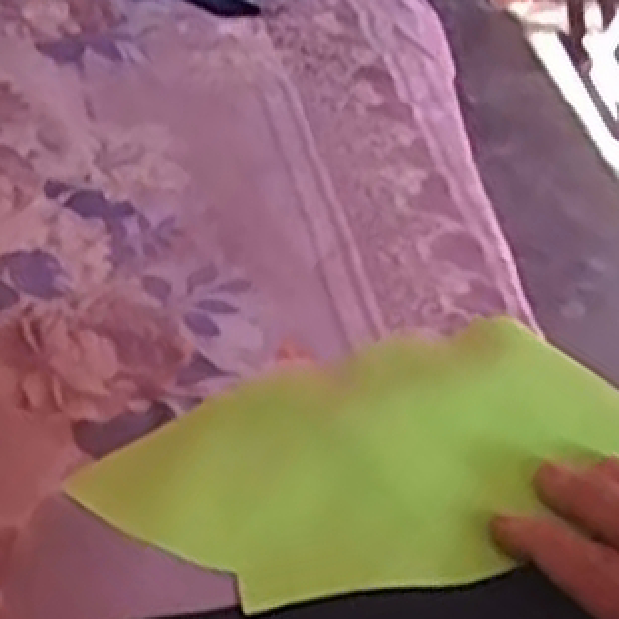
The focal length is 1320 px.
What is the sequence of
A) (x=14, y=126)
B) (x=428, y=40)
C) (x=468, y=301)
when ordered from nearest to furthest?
(x=468, y=301)
(x=14, y=126)
(x=428, y=40)

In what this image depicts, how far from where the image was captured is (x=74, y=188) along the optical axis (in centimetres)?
107.3

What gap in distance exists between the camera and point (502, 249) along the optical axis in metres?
1.040

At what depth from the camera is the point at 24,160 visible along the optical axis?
1.120 meters

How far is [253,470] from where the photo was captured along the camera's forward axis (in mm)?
448

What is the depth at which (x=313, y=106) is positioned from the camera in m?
1.206

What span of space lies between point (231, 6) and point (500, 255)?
0.479 m

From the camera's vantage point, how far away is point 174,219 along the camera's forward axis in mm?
1051

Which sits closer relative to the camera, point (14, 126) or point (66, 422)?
point (66, 422)

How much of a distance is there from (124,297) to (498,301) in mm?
279

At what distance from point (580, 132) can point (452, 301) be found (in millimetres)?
1510

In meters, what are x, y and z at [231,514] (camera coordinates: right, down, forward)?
(-0.026, 0.068, 0.434)

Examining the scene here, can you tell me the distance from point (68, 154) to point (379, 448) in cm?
74.9

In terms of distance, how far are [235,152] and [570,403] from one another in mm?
704

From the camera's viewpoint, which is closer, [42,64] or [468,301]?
[468,301]

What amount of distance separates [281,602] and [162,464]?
6.7 cm

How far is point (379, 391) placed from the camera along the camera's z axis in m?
0.471

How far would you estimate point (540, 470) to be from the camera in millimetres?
444

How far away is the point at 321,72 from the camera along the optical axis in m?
1.252

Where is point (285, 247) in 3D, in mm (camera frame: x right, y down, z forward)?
(-18, -47, 1017)

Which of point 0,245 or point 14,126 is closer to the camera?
point 0,245

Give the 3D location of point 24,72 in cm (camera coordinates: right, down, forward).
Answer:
(-26.9, -22.4, 124.8)

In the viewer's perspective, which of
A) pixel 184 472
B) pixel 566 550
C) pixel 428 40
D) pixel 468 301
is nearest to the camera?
pixel 566 550
